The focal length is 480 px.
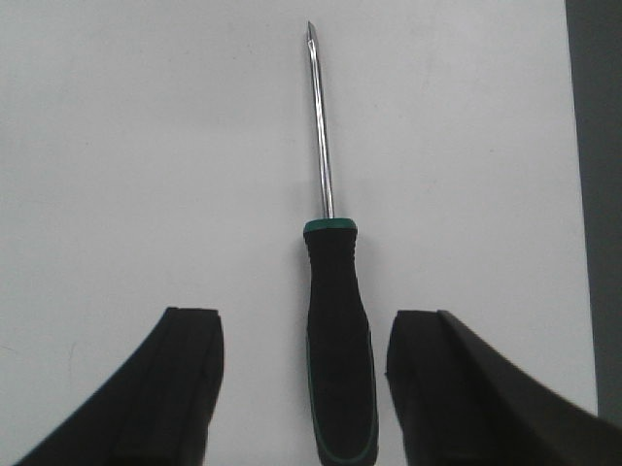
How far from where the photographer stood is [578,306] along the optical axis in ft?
0.759

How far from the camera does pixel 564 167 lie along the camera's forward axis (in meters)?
0.240

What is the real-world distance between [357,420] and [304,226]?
0.091 metres

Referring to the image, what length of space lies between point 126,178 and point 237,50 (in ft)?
0.284

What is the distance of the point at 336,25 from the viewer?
0.827 ft

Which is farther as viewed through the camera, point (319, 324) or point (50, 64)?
point (50, 64)

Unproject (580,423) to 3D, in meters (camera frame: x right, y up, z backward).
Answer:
(0.039, -0.030, -0.071)

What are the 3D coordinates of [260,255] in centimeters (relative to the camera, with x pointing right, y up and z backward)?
(-2.5, -2.0, -23.8)

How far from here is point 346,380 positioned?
0.206 m

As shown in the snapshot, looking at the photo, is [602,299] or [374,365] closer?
[374,365]

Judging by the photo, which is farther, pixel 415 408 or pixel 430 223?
pixel 430 223

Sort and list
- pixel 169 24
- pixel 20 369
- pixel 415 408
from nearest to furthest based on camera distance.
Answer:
1. pixel 415 408
2. pixel 20 369
3. pixel 169 24

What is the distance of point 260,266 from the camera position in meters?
0.238

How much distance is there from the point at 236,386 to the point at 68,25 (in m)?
0.205

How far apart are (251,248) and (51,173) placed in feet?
0.355

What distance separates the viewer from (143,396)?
0.081 metres

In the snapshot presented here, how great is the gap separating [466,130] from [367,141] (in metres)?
0.049

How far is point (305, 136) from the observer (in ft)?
0.804

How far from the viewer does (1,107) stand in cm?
25.0

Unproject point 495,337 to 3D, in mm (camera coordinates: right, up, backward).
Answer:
(87, -58, -230)

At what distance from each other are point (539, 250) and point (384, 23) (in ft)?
0.455

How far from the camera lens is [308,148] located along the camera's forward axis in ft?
0.802

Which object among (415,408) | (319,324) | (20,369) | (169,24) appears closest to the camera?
(415,408)
